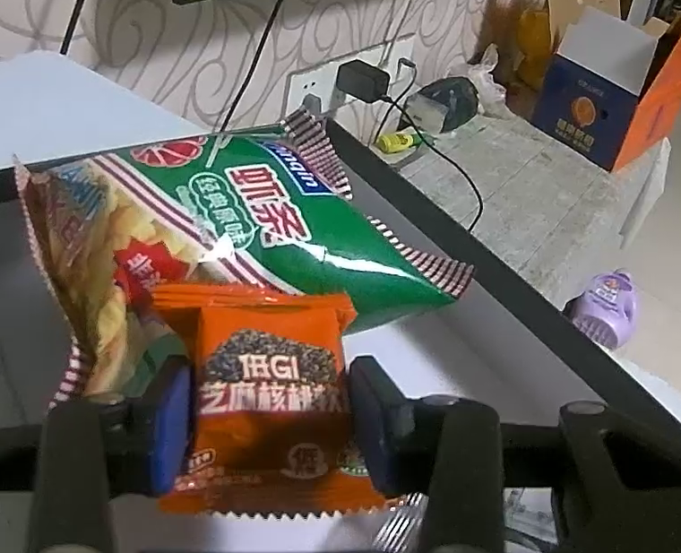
**How far does the camera sit from the orange packet seen at <267, 401>? Round it.**
14 centimeters

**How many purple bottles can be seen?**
There is one purple bottle.

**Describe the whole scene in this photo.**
A gripper's dark jaws are on either side of a small wrapped snack, with a larger, shiny snack bag behind it. Beyond them are a patterned wall with power sockets and a plugged-in black adapter, and a grey surface holding a cardboard box and other clutter. A purple bottle can be seen off to the right.

**What is the distance between the camera and the green chip bag seen at <248, 230>? Round it.**
19 centimeters

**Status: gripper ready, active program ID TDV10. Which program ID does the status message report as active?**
The active program ID is TDV10.

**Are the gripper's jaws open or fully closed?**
Open, with a gap between them

